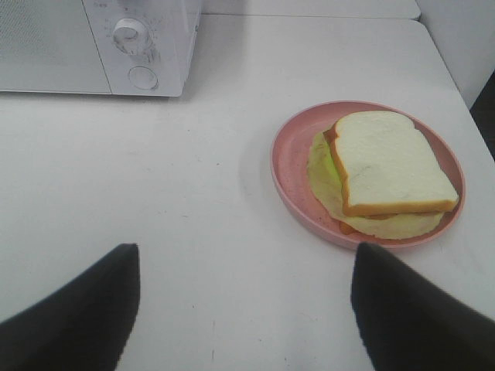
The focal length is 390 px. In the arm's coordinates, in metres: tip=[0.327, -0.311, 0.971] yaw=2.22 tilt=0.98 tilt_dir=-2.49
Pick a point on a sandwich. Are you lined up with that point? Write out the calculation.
Sandwich: at (387, 165)
Spot straight below the gripper: below the picture
Offset right in the picture ~ 0.149 m
Offset up in the picture ~ 0.187 m
Picture right, in the arm's axes = (cos(yaw), sin(yaw)) = (cos(2.22), sin(2.22)) = (-0.605, 0.797)
Picture up, in the arm's axes = (-sin(yaw), cos(yaw)) = (-0.797, -0.605)
Move = offset right * picture right + offset up * picture up = 0.149 * (-0.605, 0.797) + 0.187 * (-0.797, -0.605) = (-0.239, 0.006) m
New position = tip + move = (0.327, -0.311) + (-0.239, 0.006) = (0.088, -0.305) m
Length of the move = sqrt((-0.239)**2 + 0.006**2) = 0.239 m
Lined up (within 0.02 m)? 0.239 >= 0.02, so no
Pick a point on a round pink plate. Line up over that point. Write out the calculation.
Round pink plate: at (290, 154)
Spot straight below the gripper: below the picture
Offset right in the picture ~ 0.060 m
Offset up in the picture ~ 0.236 m
Picture right, in the arm's axes = (cos(yaw), sin(yaw)) = (cos(2.22), sin(2.22)) = (-0.605, 0.797)
Picture up, in the arm's axes = (-sin(yaw), cos(yaw)) = (-0.797, -0.605)
Move = offset right * picture right + offset up * picture up = 0.060 * (-0.605, 0.797) + 0.236 * (-0.797, -0.605) = (-0.224, -0.095) m
New position = tip + move = (0.327, -0.311) + (-0.224, -0.095) = (0.103, -0.406) m
Length of the move = sqrt((-0.224)**2 + (-0.095)**2) = 0.243 m
Lined up before the move (within 0.02 m)? 0.243 >= 0.02, so no
